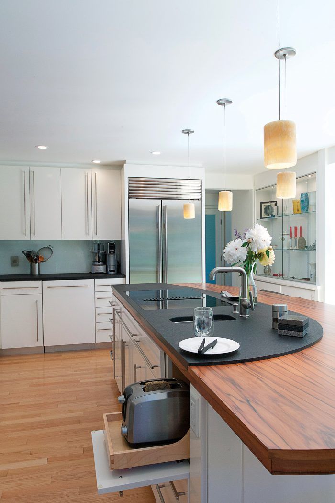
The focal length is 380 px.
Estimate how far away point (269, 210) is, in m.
5.77
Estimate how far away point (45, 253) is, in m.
5.48
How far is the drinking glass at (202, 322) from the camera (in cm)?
156.5
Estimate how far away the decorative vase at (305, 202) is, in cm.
486.3
